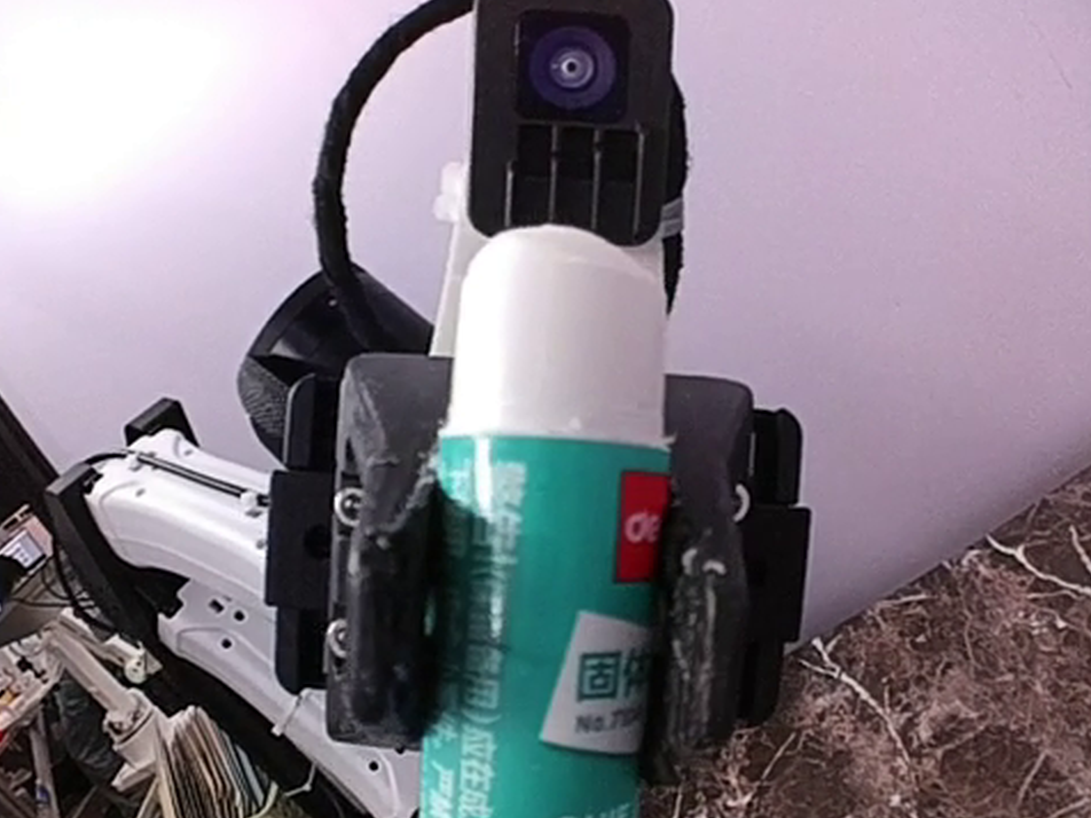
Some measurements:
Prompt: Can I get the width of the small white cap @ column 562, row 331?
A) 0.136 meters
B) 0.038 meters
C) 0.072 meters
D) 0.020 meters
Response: D

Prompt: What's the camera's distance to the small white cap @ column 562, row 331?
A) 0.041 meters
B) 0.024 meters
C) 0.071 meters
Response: C

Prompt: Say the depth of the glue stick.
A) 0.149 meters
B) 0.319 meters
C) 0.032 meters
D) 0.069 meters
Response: D

